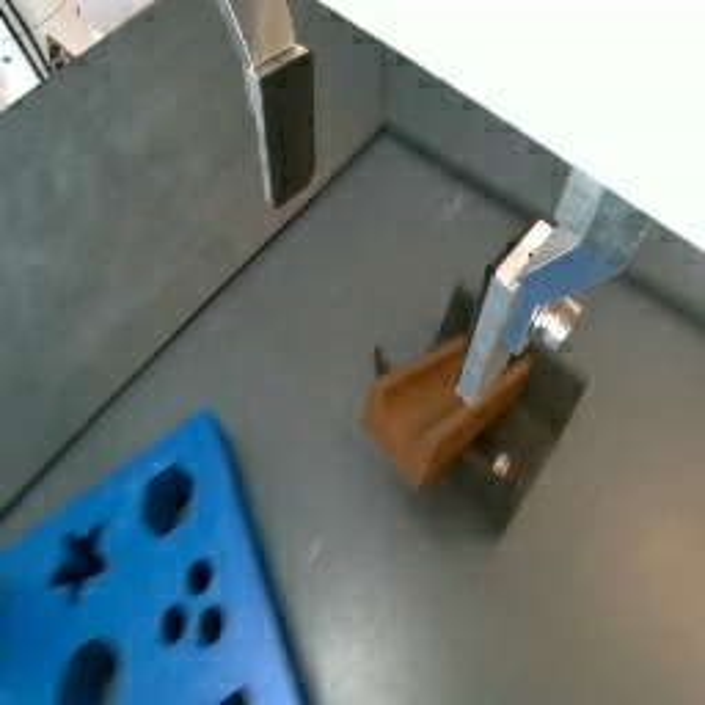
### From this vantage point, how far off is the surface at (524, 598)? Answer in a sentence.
The surface at (524, 598) appears at a camera distance of 29.8 cm.

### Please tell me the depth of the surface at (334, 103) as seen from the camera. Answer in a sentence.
The surface at (334, 103) sits 50.5 cm from the camera.

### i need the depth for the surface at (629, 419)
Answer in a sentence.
The surface at (629, 419) has a depth from the camera of 33.9 cm.

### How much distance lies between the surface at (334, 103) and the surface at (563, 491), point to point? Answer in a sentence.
The surface at (334, 103) and the surface at (563, 491) are 39.2 cm apart.

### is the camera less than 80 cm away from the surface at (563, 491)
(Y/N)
Y

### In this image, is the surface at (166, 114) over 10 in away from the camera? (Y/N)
Y

